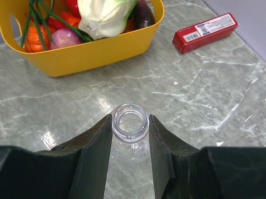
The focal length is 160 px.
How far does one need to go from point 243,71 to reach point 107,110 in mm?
390

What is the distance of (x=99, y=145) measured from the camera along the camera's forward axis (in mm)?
94

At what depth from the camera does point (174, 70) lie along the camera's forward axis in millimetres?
431

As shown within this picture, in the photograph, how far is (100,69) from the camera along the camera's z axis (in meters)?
0.408

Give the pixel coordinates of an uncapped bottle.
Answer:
(130, 151)

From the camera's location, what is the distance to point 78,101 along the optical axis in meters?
0.374

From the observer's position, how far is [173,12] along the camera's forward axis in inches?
19.78

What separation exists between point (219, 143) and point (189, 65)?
21.1 cm

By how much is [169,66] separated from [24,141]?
14.89 inches

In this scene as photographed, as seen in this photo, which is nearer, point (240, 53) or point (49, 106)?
point (49, 106)

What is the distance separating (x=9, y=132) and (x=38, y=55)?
18.2cm

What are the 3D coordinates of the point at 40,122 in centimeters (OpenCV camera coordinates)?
(-20.7, 5.1, 35.0)

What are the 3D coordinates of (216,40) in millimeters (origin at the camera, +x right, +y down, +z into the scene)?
(235, -172, 475)

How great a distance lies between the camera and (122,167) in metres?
0.337

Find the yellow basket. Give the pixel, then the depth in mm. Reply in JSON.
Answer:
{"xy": [99, 54], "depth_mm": 338}

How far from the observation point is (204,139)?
37.6 cm

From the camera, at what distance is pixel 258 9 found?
434 mm

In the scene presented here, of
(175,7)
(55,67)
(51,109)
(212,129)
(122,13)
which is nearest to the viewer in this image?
(122,13)

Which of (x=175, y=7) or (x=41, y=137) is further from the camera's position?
(x=175, y=7)
